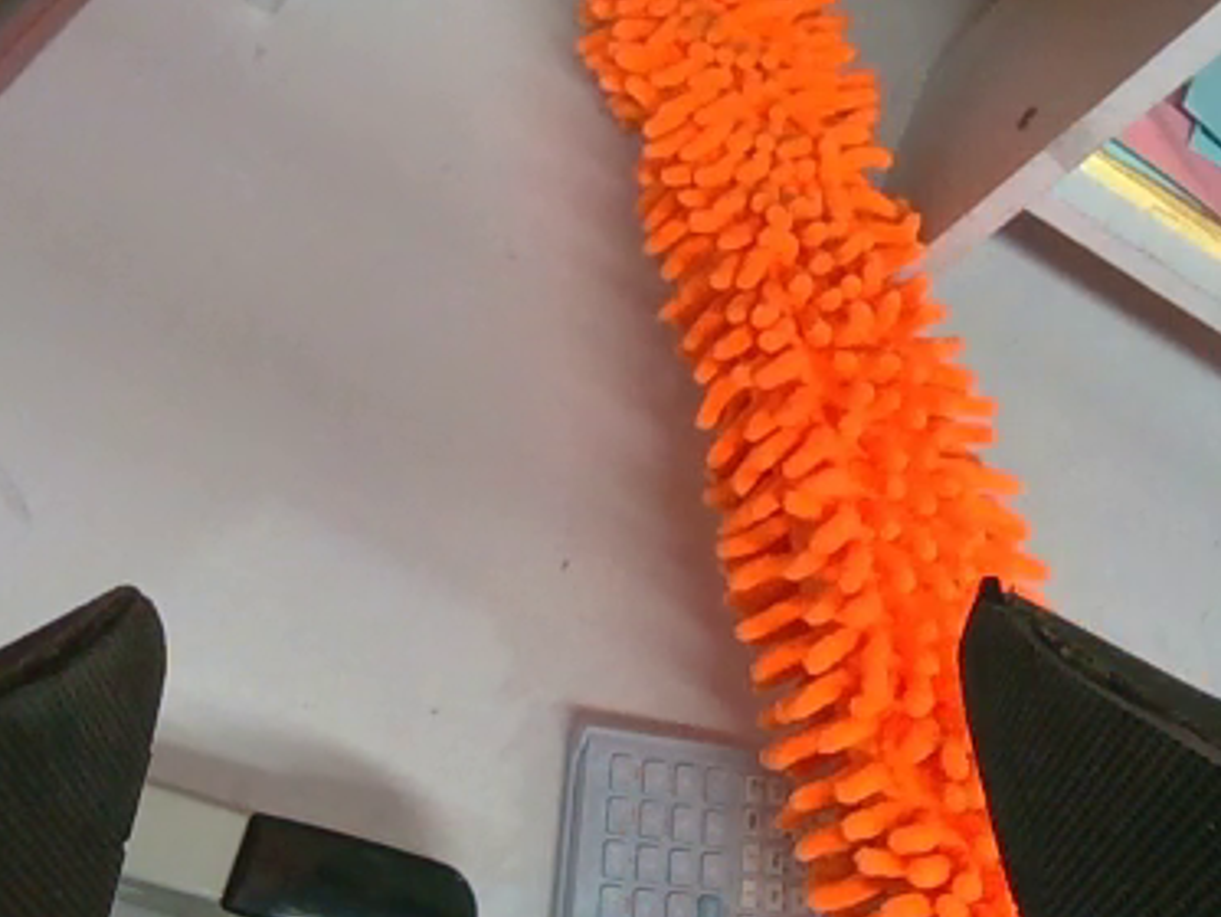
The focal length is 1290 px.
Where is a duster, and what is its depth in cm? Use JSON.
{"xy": [820, 397], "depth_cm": 37.7}
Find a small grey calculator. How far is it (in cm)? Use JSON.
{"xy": [672, 862], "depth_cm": 39.6}
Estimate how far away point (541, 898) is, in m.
0.40
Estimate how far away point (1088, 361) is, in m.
0.53
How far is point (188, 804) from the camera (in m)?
0.33
